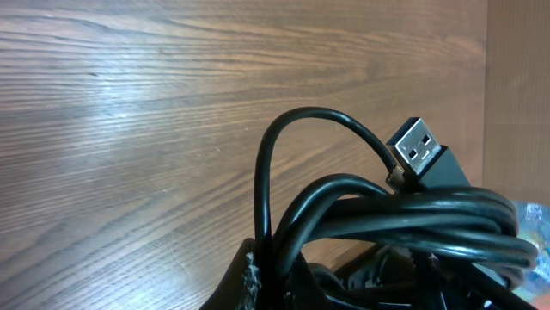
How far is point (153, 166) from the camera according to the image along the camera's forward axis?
0.877 feet

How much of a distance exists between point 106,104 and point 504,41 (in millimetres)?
919

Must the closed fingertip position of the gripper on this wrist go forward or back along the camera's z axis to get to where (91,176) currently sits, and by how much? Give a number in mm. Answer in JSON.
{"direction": "forward", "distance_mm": 142}

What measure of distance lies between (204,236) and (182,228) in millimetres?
27

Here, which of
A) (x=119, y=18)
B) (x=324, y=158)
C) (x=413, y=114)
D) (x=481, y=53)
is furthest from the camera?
(x=481, y=53)

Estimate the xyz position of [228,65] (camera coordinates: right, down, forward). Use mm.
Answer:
(-52, -98, 304)

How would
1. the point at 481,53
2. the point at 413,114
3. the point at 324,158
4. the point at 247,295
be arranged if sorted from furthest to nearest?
the point at 481,53 > the point at 413,114 > the point at 324,158 > the point at 247,295

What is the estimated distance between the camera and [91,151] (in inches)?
9.29

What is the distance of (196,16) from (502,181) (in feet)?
3.009

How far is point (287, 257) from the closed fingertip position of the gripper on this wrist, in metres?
0.016

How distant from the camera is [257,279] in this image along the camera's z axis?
7.5 centimetres

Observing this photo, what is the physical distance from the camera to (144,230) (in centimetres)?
26.8

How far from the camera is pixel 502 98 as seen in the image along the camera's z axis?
75.0cm

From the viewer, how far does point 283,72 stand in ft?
1.147

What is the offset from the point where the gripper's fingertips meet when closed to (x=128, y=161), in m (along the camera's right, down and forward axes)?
(-0.134, -0.028, 0.159)

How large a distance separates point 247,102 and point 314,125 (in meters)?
0.110

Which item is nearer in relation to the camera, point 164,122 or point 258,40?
point 164,122

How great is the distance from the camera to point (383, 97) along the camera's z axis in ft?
1.588

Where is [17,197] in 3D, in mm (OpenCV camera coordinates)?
(-197, 32, 211)

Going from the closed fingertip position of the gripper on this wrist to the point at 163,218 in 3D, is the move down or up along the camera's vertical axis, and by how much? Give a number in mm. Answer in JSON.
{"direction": "down", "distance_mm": 29}

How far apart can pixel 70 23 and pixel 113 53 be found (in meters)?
0.035

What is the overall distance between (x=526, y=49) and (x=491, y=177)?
1.150 ft

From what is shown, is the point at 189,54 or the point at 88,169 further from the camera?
the point at 189,54

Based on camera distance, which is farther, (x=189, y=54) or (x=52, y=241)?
(x=189, y=54)

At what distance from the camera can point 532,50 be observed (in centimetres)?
68.4

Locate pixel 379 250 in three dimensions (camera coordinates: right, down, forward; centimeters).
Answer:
(18.1, 16.5, 48.6)

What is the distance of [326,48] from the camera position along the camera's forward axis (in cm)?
39.0
